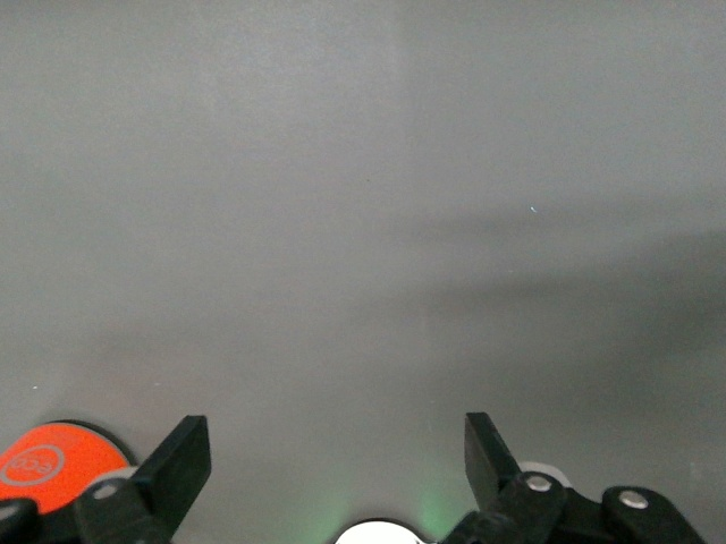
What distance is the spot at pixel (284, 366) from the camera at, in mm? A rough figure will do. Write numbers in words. five hundred eighty-seven millimetres
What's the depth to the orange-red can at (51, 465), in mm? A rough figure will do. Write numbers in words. five hundred sixty-eight millimetres
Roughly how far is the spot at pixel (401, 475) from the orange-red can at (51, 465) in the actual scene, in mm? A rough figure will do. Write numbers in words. four hundred sixty-six millimetres
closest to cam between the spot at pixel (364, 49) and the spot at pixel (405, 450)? the spot at pixel (364, 49)
